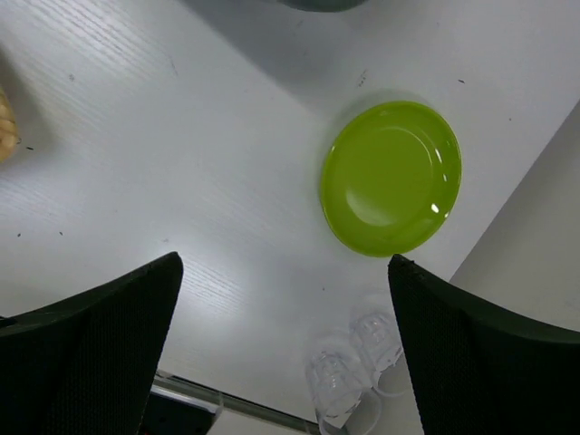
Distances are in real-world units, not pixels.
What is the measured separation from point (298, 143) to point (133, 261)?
0.575 feet

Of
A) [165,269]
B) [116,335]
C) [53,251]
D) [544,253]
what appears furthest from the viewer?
[544,253]

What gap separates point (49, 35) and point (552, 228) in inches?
19.24

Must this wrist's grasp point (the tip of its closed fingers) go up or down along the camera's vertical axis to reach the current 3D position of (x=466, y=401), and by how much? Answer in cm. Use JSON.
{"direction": "down", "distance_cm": 2.3}

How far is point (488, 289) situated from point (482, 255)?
0.132 ft

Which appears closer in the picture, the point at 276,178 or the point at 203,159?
the point at 203,159

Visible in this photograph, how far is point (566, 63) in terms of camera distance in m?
0.381

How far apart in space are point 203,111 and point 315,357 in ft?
0.917

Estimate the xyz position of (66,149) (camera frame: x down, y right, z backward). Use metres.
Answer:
(-0.049, -0.174, -0.265)

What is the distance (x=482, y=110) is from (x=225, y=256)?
298 millimetres

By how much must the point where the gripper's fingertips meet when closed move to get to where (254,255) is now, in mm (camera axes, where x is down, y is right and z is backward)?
(19, -35, -185)

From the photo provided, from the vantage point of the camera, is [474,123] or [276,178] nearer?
[276,178]

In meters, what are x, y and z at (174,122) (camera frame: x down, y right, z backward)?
(-0.073, -0.098, -0.281)

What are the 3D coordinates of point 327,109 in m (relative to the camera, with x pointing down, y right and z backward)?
(-0.094, 0.026, -0.315)

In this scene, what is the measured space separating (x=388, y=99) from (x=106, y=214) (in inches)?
10.45

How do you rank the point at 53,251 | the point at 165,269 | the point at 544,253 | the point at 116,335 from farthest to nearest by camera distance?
the point at 544,253 → the point at 53,251 → the point at 165,269 → the point at 116,335

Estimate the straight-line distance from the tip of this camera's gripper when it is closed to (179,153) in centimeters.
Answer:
18.0

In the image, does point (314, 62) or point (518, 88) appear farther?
point (518, 88)

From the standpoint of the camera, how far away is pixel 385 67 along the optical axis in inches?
12.59

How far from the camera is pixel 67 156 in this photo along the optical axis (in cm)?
26.6

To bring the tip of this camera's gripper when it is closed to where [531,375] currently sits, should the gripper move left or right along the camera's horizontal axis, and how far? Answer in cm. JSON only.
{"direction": "right", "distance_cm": 4.4}

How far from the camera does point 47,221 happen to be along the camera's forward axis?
0.275 metres

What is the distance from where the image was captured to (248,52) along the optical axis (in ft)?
0.925

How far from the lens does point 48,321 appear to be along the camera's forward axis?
76 millimetres

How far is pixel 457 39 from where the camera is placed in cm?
33.3

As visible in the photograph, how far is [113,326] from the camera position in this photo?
95 millimetres

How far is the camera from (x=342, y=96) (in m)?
0.315
